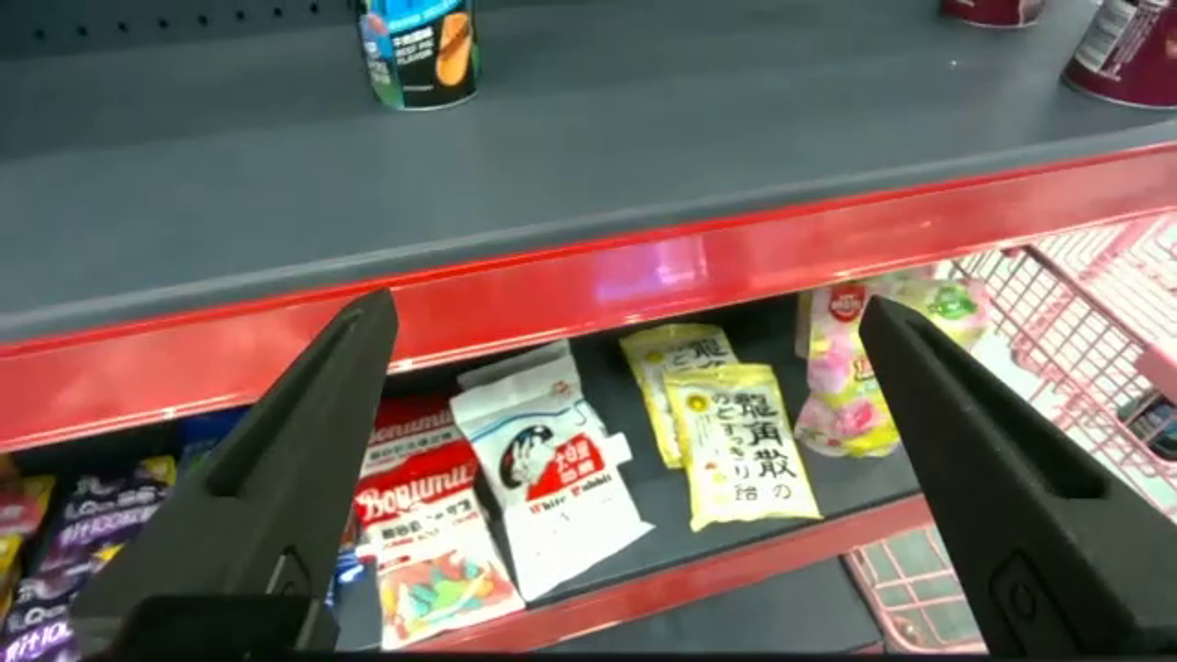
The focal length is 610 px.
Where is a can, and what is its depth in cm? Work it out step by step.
Pixel: (418, 35)
Edge pixels: (365, 55), (479, 55)
Span in the image = 479 - 365 = 114 px
Real span: about 6.2 cm
Distance = focal length * real span / span in the image = 610 * 6.2 / 114 = 33.2 cm
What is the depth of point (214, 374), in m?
0.239
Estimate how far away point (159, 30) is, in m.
0.415
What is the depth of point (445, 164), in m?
0.298
